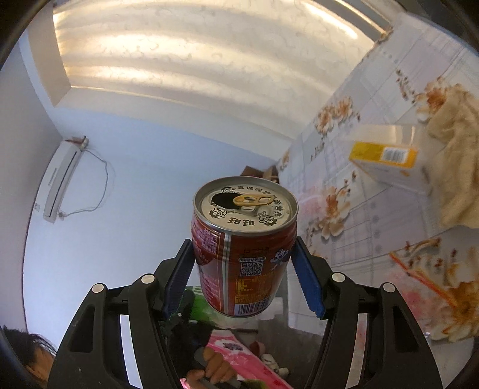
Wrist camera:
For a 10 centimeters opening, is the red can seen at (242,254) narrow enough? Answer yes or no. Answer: yes
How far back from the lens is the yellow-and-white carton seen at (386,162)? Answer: In this image, the depth of the yellow-and-white carton seen at (386,162) is roughly 14.3 centimeters.
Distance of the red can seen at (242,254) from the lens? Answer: Looking through the camera, the red can seen at (242,254) is about 8.4 centimeters away.
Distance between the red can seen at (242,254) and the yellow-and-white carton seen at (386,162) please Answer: Measured point to point, the red can seen at (242,254) and the yellow-and-white carton seen at (386,162) are 16.6 centimeters apart.
